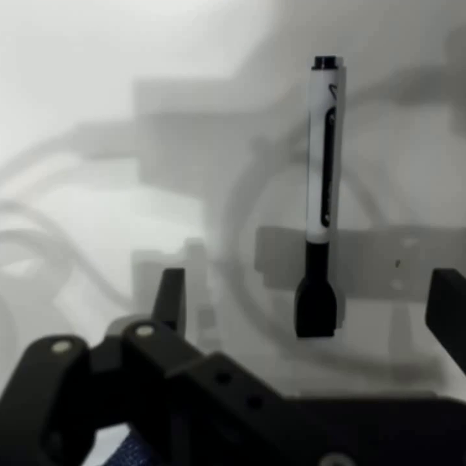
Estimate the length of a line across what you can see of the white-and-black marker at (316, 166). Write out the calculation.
True size ≈ 12.7 cm
Edges: (315, 337), (318, 56)
Size in the image = √((318 - 315)² + (337 - 56)²) = 281 px
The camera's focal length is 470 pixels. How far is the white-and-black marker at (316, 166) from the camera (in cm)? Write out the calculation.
Distance from the camera = focal length · true size / size in the image = 470 · 12.7 / 281 = 21.2 cm
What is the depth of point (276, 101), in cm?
19.7
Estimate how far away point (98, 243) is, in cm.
21.7
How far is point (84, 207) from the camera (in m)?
0.211
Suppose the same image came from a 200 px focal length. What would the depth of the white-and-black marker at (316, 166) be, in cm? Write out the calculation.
Distance from the camera = focal length · true size / size in the image = 200 · 12.7 / 281 = 9.0 cm
